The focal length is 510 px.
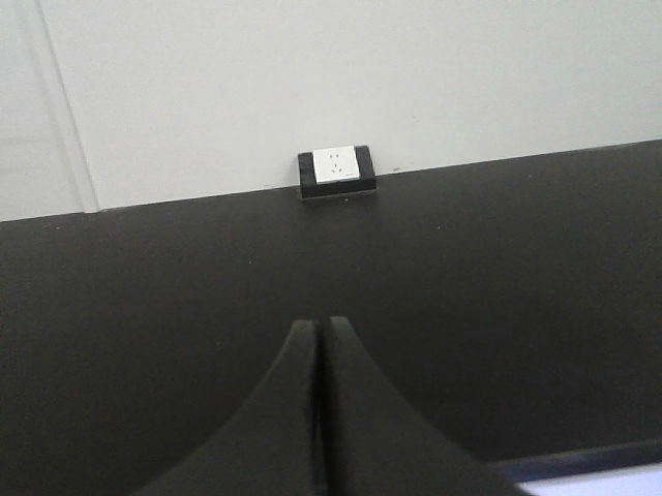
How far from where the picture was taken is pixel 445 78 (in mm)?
983

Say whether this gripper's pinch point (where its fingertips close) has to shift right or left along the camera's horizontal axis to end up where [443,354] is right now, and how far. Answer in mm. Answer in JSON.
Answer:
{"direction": "right", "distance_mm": 120}

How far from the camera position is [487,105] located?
3.309 feet

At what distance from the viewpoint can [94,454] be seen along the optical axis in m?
0.43

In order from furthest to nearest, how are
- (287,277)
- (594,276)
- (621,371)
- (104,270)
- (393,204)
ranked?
(393,204) > (104,270) > (287,277) > (594,276) > (621,371)

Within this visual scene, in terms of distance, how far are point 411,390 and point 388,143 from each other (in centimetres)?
65.6

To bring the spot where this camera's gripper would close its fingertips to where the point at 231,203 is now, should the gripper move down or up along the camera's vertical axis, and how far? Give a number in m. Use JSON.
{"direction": "up", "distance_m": 0.073}

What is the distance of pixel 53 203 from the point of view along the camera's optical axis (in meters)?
1.03

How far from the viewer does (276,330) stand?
22.23 inches

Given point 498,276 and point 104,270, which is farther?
point 104,270

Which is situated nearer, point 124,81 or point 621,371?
point 621,371

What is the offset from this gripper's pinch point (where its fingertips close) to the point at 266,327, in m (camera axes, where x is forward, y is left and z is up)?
(0.453, 0.059, -0.085)

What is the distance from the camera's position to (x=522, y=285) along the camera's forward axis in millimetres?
590

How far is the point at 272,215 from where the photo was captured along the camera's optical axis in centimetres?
89.8

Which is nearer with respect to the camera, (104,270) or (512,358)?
(512,358)

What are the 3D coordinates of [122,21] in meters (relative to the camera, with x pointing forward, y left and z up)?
(0.917, 0.350, 0.365)

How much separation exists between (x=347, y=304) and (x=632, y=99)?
807 millimetres

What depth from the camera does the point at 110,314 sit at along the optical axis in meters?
0.64

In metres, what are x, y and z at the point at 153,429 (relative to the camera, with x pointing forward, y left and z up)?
(0.447, 0.144, -0.178)

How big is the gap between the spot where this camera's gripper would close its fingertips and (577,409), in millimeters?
379

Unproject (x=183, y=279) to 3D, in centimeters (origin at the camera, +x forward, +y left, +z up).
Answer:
(70.5, 18.6, -7.5)

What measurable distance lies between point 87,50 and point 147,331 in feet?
1.96

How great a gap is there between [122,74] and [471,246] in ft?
2.29

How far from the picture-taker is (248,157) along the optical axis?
102.3 centimetres

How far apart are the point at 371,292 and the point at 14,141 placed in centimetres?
78.0

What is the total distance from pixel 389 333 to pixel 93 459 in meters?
0.29

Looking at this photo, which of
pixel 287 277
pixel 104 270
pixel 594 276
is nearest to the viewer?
pixel 594 276
